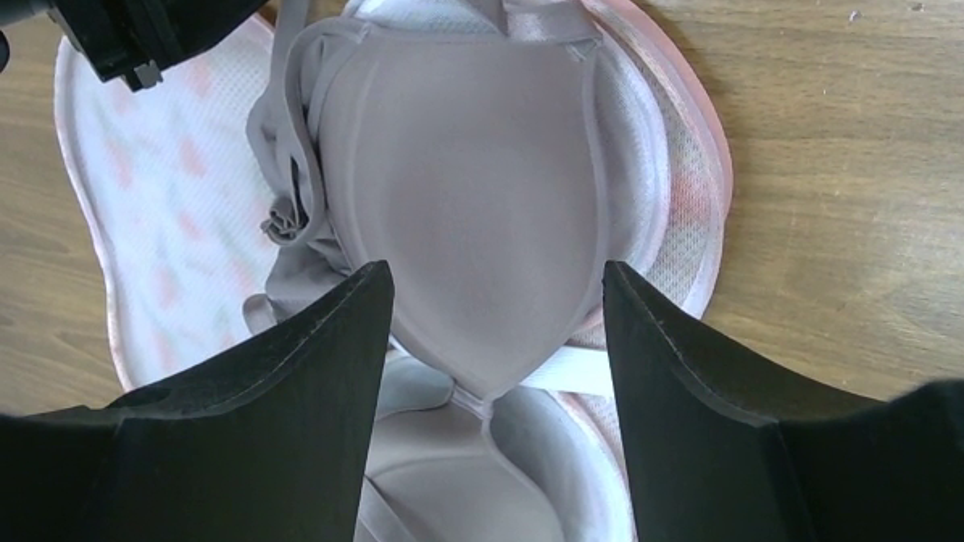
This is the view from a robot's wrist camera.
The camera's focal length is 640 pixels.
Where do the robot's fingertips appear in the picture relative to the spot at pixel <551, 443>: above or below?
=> Above
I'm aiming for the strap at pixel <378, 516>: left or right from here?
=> Left
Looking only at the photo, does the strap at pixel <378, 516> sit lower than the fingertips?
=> Yes
